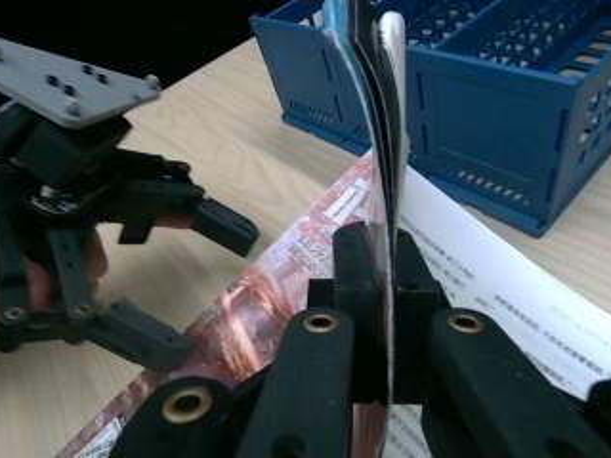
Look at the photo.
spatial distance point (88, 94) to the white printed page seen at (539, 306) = 9.2 inches
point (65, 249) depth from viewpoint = 7.5 inches
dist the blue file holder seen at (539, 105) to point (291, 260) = 5.5 inches
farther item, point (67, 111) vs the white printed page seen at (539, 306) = the white printed page seen at (539, 306)
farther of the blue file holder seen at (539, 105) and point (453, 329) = the blue file holder seen at (539, 105)
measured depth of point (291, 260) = 8.5 inches
